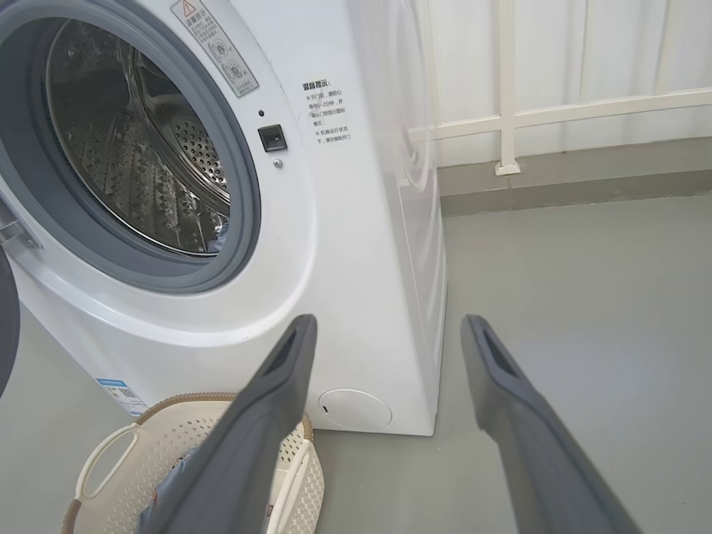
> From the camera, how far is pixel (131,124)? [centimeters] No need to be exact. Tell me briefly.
The camera is separated from pixel (131,124) by 67 centimeters.
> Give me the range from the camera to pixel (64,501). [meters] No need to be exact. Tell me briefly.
Pixel (64,501) lies at roughly 0.61 meters from the camera.
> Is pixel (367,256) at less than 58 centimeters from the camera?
yes
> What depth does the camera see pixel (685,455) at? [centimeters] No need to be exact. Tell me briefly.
In camera coordinates, pixel (685,455) has a depth of 43 centimeters.
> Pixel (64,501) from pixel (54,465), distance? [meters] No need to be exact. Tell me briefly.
Straight-line distance, pixel (64,501) to pixel (54,465): 0.10 meters.
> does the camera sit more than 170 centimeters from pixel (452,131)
no
